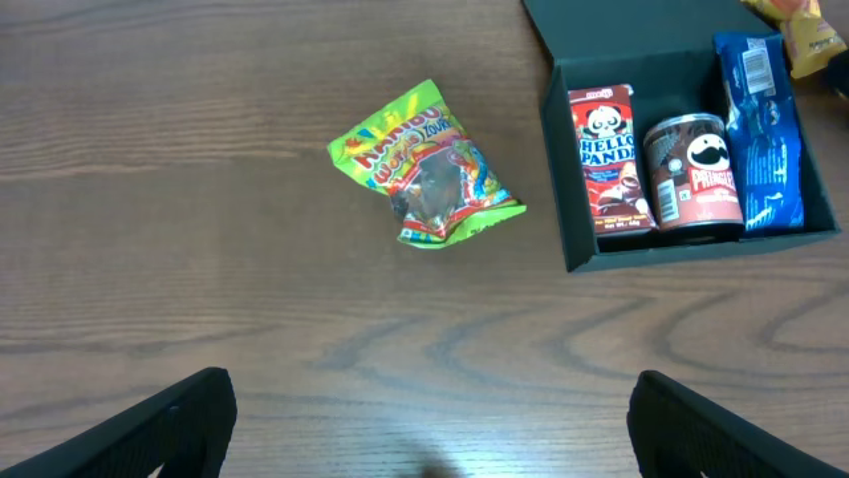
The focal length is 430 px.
How far do I need to slide sideways to line up with the Meiji panda packet at <602, 114>, in centimeters? Leave out the unit. Use signs: + is left. Answer: -16.2
Is the small snack can at <697, 201> less than 90 cm away from the gripper tips or not? Answer: Yes.
Estimate depth: the blue packet at <762, 125>. (in centimeters) Leave out the unit. Answer: 36.3
By how much, and which way, is the blue packet at <762, 125> off to the side of the gripper, in centimeters? Leave out the unit. Count left as positive. Answer: -28.5
Distance from the jaw tips to the Meiji panda packet at <602, 114> along the approach axis, in centimeters? Leave out the unit. Answer: 33.9
